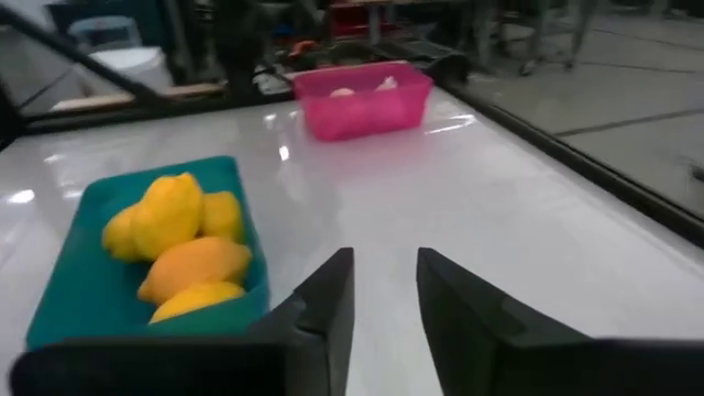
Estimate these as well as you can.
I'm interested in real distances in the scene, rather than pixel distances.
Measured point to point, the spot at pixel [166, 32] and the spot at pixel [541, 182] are three hundred ten centimetres apart.
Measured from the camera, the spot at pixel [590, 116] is two hundred fifty-seven centimetres away.
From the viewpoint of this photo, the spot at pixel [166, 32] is two hundred seventy-one centimetres away.
